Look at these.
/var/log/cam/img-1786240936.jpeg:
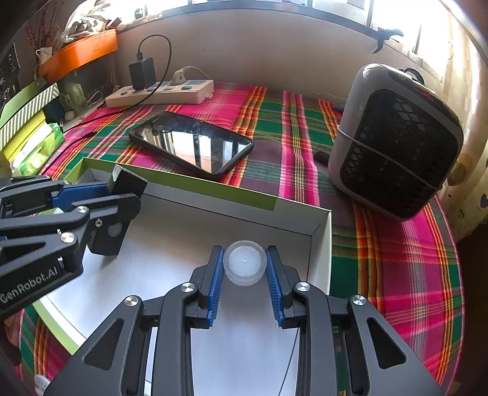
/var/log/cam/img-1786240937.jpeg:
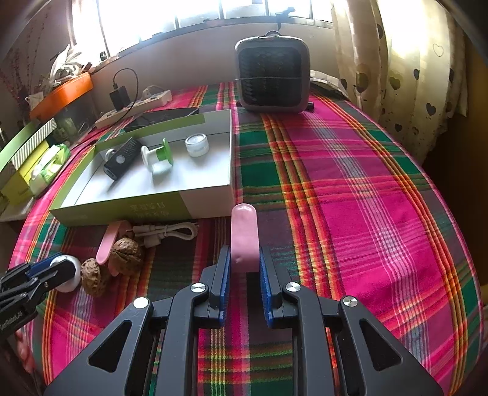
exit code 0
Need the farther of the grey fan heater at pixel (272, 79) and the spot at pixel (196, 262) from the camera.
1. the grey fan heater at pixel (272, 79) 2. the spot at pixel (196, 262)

1

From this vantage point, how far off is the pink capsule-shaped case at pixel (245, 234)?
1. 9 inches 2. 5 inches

2

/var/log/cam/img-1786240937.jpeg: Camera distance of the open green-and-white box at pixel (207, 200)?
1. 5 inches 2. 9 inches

1

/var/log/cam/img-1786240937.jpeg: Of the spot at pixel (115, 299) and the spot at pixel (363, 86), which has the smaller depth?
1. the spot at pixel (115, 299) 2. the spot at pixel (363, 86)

1

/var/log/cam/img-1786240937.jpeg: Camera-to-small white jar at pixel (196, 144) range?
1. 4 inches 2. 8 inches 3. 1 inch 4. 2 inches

2

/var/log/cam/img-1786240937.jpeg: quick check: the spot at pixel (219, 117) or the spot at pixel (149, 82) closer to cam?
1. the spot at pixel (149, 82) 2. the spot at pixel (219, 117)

2

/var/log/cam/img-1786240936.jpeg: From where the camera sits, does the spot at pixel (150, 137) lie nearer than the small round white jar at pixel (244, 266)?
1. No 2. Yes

1

